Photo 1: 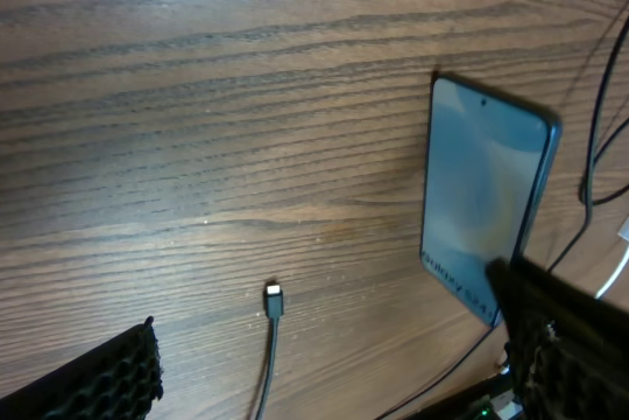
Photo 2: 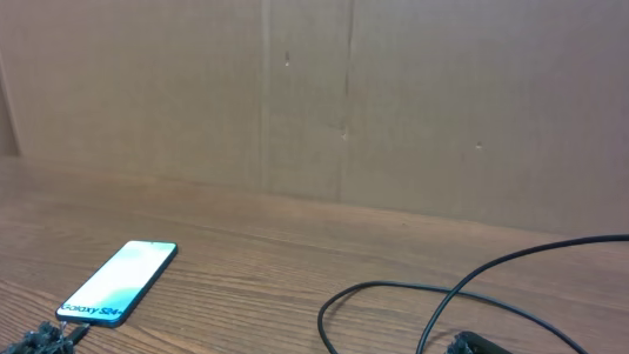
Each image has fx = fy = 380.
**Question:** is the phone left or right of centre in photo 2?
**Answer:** Left

